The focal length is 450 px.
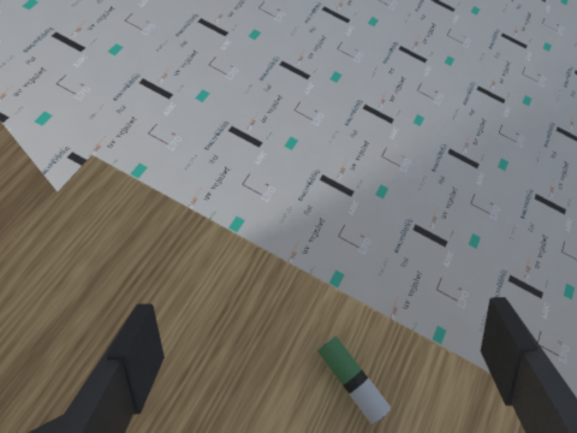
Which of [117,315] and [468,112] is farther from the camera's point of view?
[468,112]

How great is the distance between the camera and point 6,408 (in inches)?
9.60

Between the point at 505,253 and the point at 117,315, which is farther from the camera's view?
the point at 505,253

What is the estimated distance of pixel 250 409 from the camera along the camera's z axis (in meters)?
0.253

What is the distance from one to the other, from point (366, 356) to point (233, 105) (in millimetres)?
950

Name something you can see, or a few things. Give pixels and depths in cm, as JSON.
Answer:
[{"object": "battery", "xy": [354, 380], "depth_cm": 25.0}]

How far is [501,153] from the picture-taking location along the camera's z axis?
1154 mm

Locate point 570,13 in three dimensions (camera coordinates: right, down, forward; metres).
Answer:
(0.928, -0.668, 1.414)

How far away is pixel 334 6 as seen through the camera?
1308 mm

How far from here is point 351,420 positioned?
10.02 inches

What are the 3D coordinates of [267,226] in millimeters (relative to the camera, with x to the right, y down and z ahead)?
(-45, 23, 1007)

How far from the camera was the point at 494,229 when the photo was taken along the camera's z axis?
1.059m

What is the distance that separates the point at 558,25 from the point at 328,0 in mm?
751

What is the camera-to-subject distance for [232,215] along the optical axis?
1010mm

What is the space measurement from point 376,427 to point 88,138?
3.234 ft

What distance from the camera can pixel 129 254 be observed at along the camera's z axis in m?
0.282

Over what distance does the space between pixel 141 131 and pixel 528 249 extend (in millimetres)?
957
